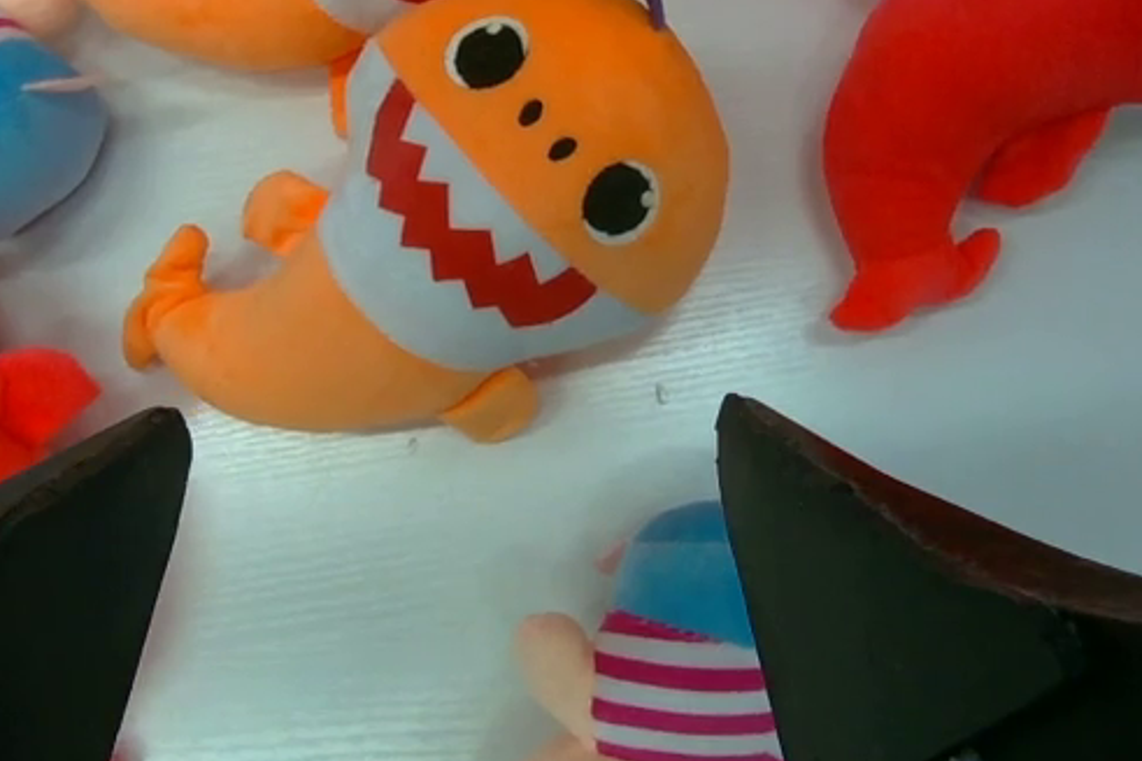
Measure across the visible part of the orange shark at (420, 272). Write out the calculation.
Physical size ≈ 18.2 cm
Edge pixels: (268, 425), (666, 27)
Size in pixels = √((666 − 268)² + (425 − 27)²) = 563 px
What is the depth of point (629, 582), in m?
0.27
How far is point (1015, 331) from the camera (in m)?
0.32
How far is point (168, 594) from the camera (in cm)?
34.4
